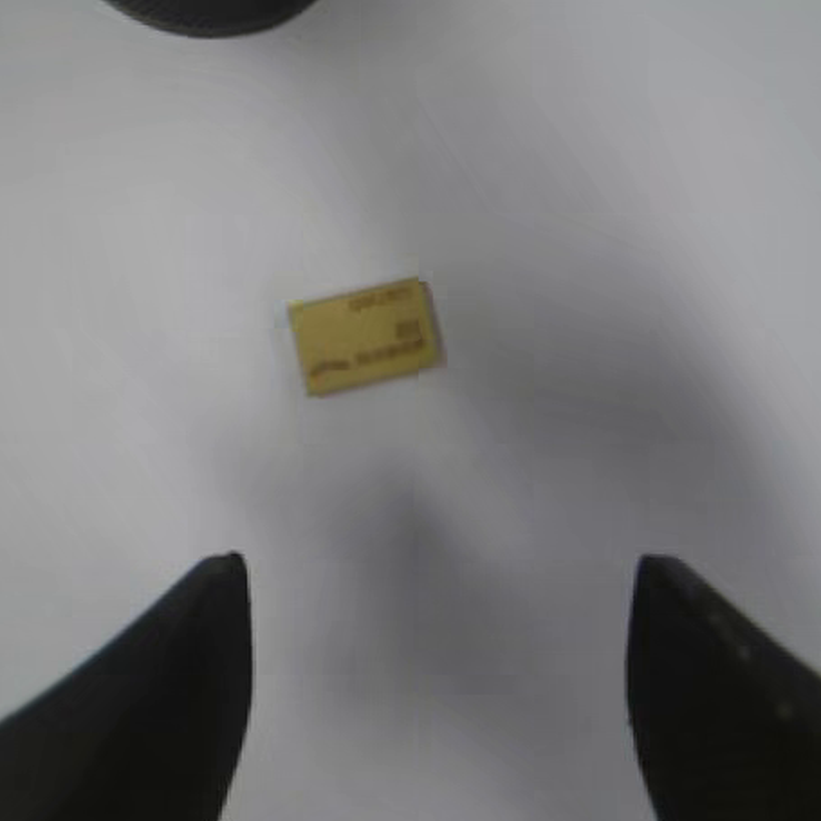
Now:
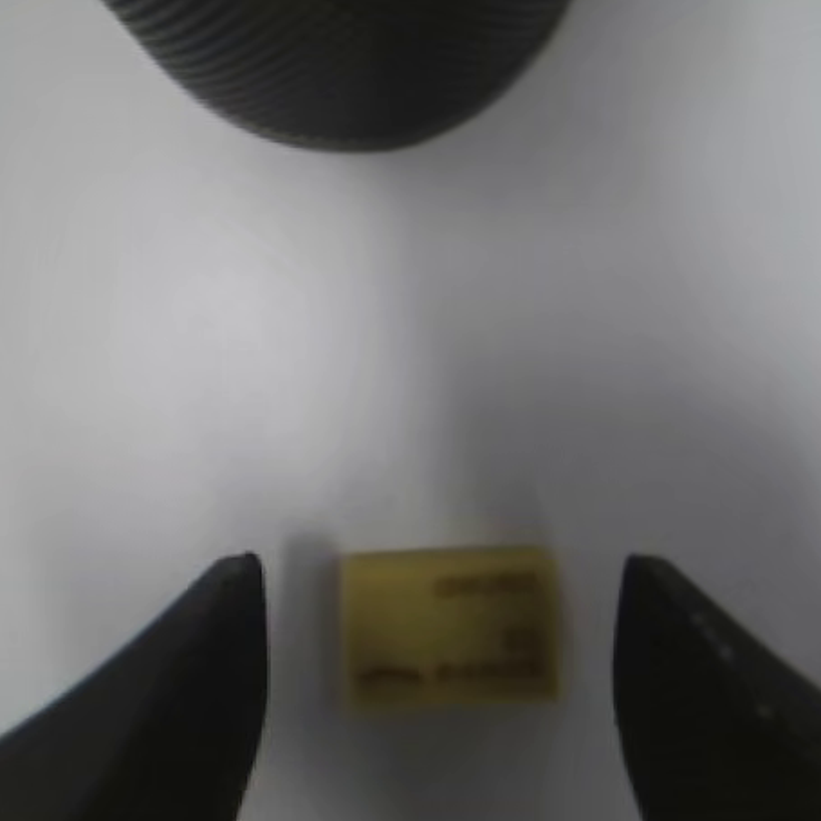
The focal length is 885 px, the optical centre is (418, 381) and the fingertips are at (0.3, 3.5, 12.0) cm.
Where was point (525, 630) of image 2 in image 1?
[410, 322]
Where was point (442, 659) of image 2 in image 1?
[361, 349]
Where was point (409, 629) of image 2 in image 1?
[337, 336]
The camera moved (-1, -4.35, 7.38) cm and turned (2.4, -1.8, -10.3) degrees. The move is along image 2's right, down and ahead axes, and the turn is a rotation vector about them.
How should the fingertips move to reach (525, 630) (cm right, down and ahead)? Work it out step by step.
Same point in image 1: (410, 322)
Lens distortion: small
Without the rotation = (410, 322) rotated by (-2.4, 1.8, 10.3) degrees = (445, 361)
Shift in y = 361 − 630 = -269 px
Pixels from centre = 361 − 381 = -20 px
Depth = (focal length × move down − pixels from centre × move ahead) / shift = (885 × (-4.35) − (-20) × 7.38) / (-269) = (-3849.75 − (-147.6)) / (-269) = -3702.15 / (-269) = 13.8 cm
Right of the camera = (x − centre x) × depth / focal length = (525 − 418) × 13.8 / 885 = 1.7 cm
Down from the camera = (y − centre y) × depth / focal length = (630 − 381) × 13.8 / 885 = 3.9 cm
From the fingertips = (right, down, depth) − fingertips = (1.7, 3.9, 13.8) − (0.3, 3.5, 12.0) = (1.4, 0.4, 1.8) cm
Would closing now pinch that exact spot? no
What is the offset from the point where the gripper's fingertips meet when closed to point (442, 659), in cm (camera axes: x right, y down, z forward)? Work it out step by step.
Same point in image 1: (361, 349)
Lens distortion: small
Without the rotation = (361, 349) rotated by (-2.4, 1.8, 10.3) degrees = (392, 379)
Shift in y = 379 − 659 = -280 px
Pixels from centre = 379 − 381 = -2 px
Depth = (focal length × move down − pixels from centre × move ahead) / shift = (885 × (-4.35) − (-2) × 7.38) / (-280) = (-3849.75 − (-14.76)) / (-280) = -3834.99 / (-280) = 13.7 cm
Right of the camera = (x − centre x) × depth / focal length = (442 − 418) × 13.7 / 885 = 0.4 cm
Down from the camera = (y − centre y) × depth / focal length = (659 − 381) × 13.7 / 885 = 4.3 cm
From the fingertips = (right, down, depth) − fingertips = (0.4, 4.3, 13.7) − (0.3, 3.5, 12.0) = (0.1, 0.8, 1.7) cm
Would closing now pinch that exact spot? maybe
